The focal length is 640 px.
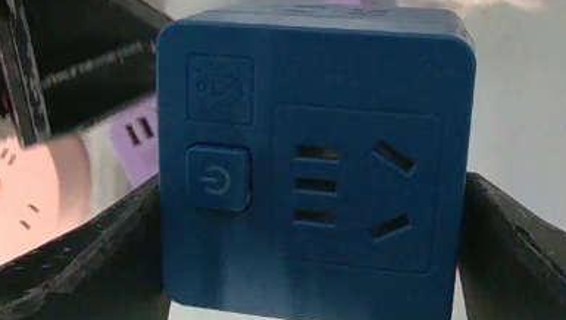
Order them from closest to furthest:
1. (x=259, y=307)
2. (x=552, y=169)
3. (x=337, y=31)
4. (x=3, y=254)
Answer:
1. (x=337, y=31)
2. (x=259, y=307)
3. (x=552, y=169)
4. (x=3, y=254)

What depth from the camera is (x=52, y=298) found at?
8.4cm

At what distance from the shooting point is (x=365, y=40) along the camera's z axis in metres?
0.106

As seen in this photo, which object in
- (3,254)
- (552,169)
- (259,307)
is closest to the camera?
(259,307)

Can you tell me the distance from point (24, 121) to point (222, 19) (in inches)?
5.12

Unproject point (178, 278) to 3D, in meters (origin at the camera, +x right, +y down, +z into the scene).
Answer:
(-0.021, 0.023, 0.129)

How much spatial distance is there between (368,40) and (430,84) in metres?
0.013

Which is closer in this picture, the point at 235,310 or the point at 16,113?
the point at 235,310

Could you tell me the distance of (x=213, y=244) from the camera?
12.5cm

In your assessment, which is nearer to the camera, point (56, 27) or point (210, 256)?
point (210, 256)

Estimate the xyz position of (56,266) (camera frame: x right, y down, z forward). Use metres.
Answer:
(-0.033, 0.015, 0.096)

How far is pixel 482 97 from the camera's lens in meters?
0.310

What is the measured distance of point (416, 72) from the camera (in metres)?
0.105

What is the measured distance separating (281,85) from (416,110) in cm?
2.4

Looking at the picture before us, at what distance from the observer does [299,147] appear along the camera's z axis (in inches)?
4.47

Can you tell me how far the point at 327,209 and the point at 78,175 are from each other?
30.1cm

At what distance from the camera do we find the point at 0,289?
8.8 centimetres

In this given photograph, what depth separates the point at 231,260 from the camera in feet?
0.411

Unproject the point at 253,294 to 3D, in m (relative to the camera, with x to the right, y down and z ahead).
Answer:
(-0.006, 0.026, 0.127)

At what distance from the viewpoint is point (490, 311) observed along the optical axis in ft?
0.377

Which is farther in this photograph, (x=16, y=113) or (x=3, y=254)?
(x=3, y=254)

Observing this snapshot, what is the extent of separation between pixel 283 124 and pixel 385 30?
0.080 ft

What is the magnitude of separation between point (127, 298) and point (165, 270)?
0.062ft
